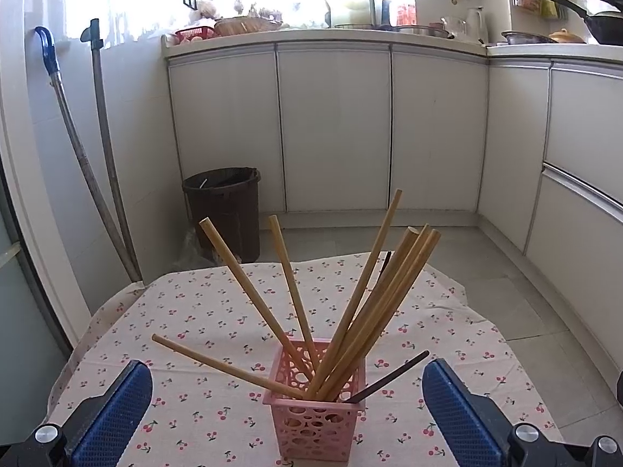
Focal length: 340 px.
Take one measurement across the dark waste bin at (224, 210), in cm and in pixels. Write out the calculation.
Physical size ≈ 22.1 cm
Edges: (191, 214), (258, 214)
Size in the image = 258 - 191 = 67 px
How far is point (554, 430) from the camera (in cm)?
25.5
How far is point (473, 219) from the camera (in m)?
1.269
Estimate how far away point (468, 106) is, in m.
1.016
